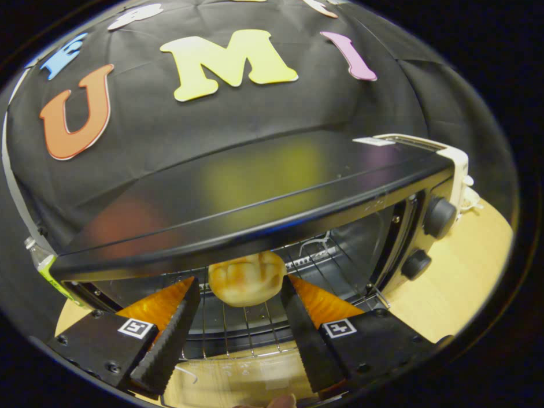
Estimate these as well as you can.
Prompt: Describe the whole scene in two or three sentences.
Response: A gripper with two dark jaws reaches toward the open front of a toaster oven, with a golden-brown bread roll between the jaws. The oven sits on a light wood-coloured surface and has dark knobs on its right side. Behind it is a black cloth backdrop decorated with colourful letters.

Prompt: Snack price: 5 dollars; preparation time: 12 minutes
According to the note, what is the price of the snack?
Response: The snack's price is 5 dollars.

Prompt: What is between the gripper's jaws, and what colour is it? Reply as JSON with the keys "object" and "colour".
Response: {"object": "bread roll", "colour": "golden brown"}

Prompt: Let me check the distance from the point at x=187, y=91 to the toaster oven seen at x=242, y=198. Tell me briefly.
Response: Somewhere around 0.451 metres.

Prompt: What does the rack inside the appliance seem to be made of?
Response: The rack seems to be made of metal wire.

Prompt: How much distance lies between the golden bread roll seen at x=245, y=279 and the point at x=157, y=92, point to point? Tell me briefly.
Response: Roughly 0.508 metres in a straight line.

